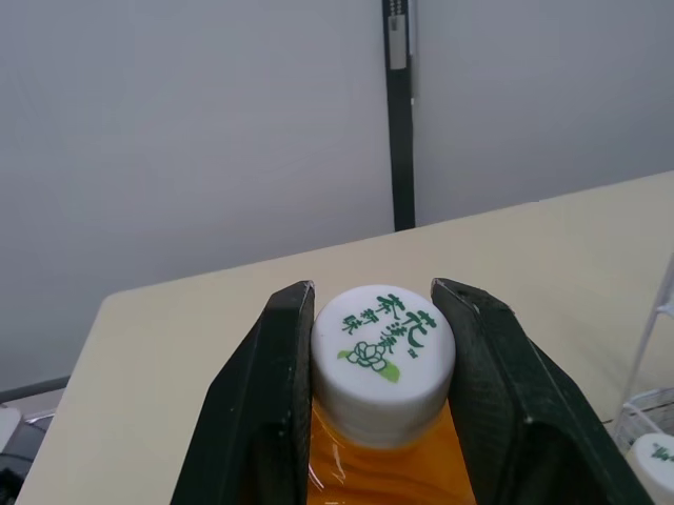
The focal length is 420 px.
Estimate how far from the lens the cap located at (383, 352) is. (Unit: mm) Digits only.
77

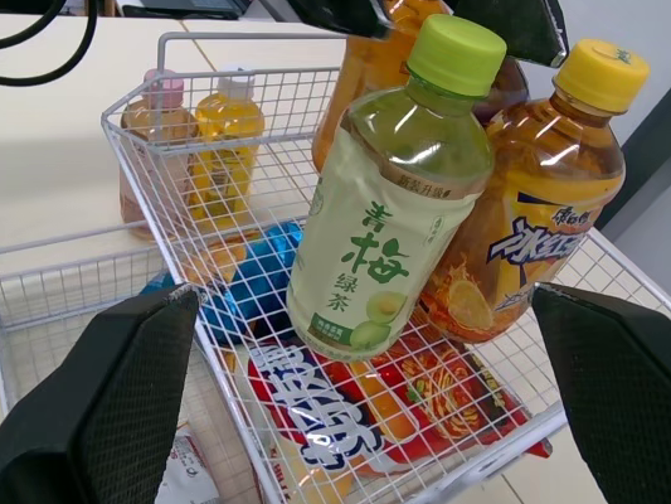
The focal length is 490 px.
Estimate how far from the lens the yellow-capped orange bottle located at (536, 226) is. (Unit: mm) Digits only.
199

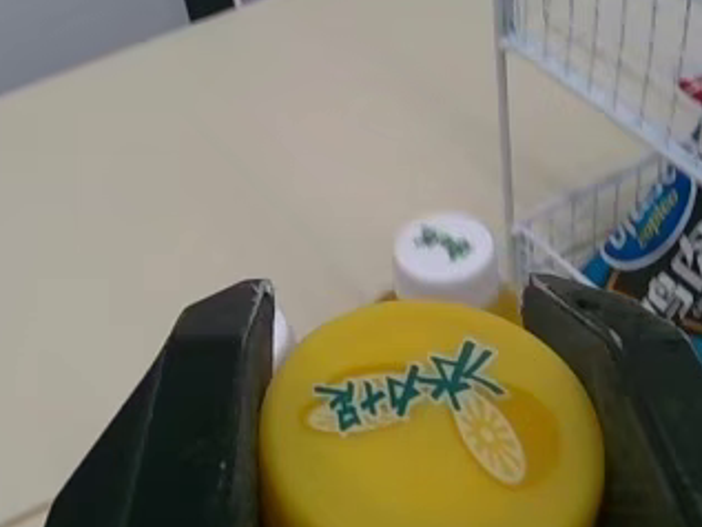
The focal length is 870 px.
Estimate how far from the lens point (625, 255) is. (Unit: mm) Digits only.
357

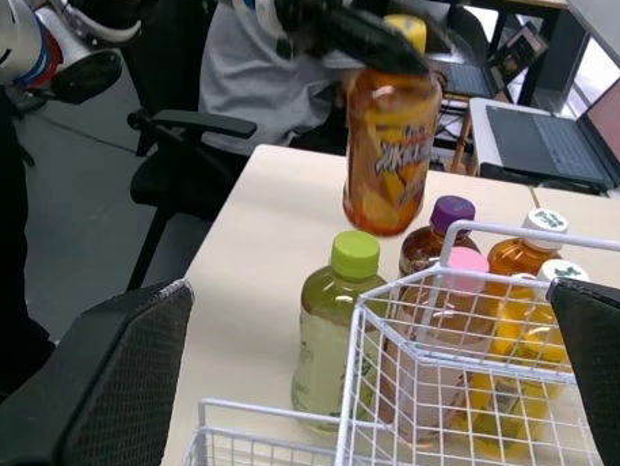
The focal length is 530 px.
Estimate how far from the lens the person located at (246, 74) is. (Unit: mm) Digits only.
1058

